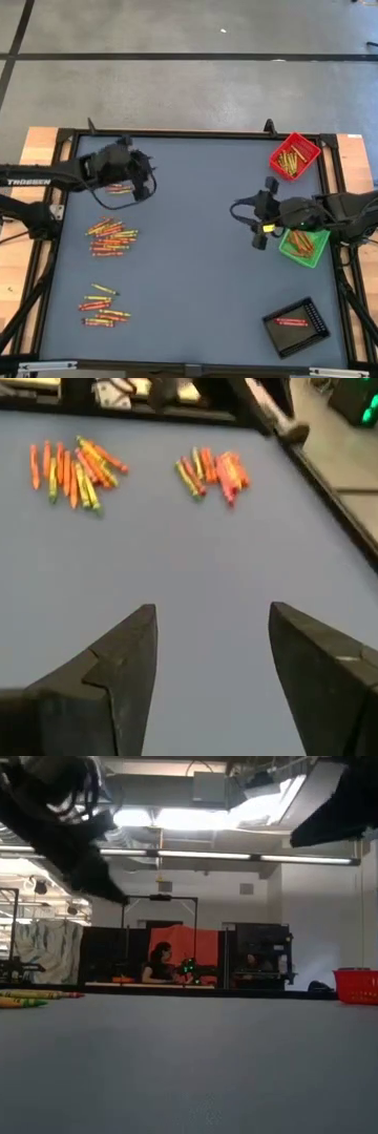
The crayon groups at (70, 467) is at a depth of 45 centimeters.
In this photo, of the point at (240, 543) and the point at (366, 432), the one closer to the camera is the point at (240, 543).
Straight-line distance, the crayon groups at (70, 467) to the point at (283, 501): 31 centimeters.
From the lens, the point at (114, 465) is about 49 centimeters away.
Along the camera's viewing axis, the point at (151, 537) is 41 centimeters out.
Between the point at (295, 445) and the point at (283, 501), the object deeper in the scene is the point at (295, 445).
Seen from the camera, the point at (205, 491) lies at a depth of 49 centimeters.
